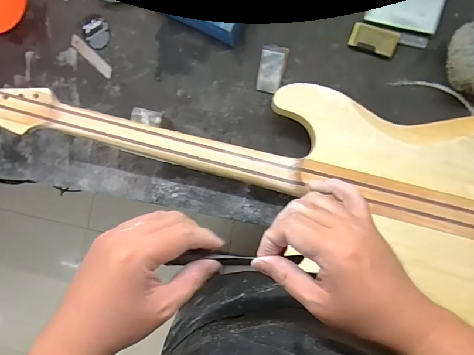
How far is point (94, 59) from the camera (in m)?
0.647
